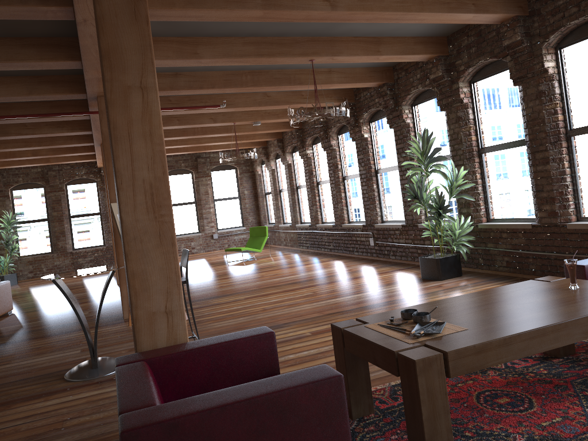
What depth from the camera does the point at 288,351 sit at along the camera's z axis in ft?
14.8

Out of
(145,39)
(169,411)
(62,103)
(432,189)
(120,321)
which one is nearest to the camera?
(169,411)

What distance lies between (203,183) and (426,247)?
988cm

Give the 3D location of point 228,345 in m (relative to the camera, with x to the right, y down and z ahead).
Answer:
(-0.36, 0.81, 2.78)

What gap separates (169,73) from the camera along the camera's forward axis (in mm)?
7334

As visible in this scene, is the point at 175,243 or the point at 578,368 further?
the point at 578,368

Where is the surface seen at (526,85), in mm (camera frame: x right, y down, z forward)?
(2778, -1336, 6084)

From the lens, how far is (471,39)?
6808 mm

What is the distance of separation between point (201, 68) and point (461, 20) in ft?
11.8

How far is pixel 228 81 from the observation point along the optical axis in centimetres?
763

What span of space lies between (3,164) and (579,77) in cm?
1293

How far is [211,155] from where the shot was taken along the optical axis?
661 inches

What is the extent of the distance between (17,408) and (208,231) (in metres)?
12.8

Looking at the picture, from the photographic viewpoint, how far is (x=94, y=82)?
6285 mm

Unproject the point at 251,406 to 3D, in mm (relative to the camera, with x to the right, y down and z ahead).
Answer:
(-160, 784, 1900)

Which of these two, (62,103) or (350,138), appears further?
(350,138)

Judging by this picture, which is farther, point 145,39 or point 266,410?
point 145,39

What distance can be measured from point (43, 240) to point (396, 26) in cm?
1274

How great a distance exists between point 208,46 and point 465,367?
16.0 feet

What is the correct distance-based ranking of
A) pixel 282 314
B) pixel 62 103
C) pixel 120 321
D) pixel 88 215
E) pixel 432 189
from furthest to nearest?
1. pixel 88 215
2. pixel 62 103
3. pixel 432 189
4. pixel 120 321
5. pixel 282 314

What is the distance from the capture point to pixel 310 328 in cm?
521

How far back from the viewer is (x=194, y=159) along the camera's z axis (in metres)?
16.6

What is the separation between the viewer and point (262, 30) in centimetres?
606
